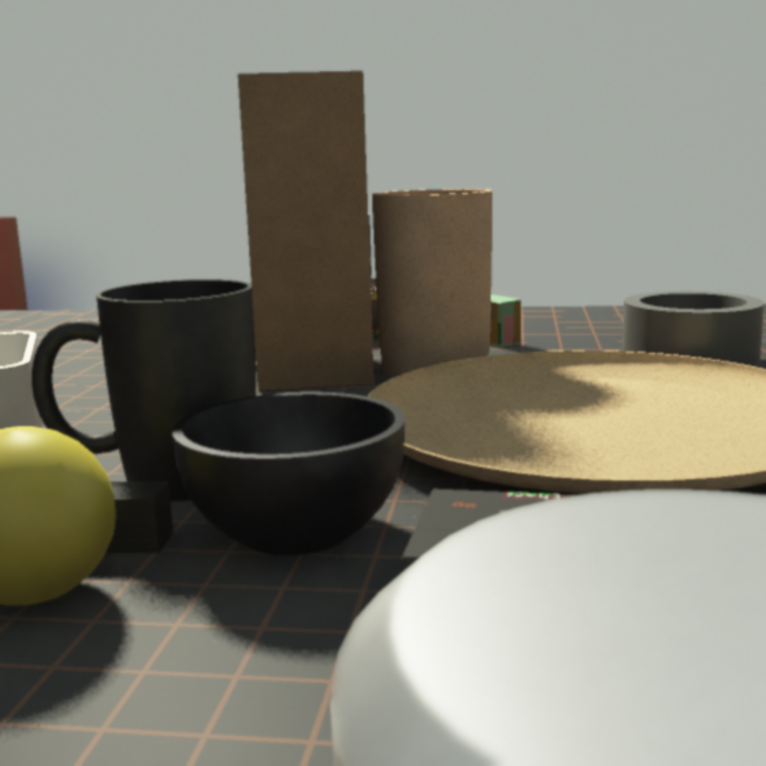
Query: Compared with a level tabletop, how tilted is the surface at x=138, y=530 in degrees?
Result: 90 deg
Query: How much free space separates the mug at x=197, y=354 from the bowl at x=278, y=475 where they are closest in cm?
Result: 1.1 cm
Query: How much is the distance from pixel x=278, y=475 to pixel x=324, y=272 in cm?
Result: 31.4 cm
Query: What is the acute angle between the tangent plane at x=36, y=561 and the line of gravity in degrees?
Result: 12 deg
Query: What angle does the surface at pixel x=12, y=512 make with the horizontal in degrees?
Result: 66 deg
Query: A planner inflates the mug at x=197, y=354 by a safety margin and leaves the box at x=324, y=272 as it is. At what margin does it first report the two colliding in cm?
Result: 14.3 cm
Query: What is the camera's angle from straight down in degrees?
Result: 76 deg
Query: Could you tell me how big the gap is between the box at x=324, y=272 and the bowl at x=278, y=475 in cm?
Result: 21.1 cm
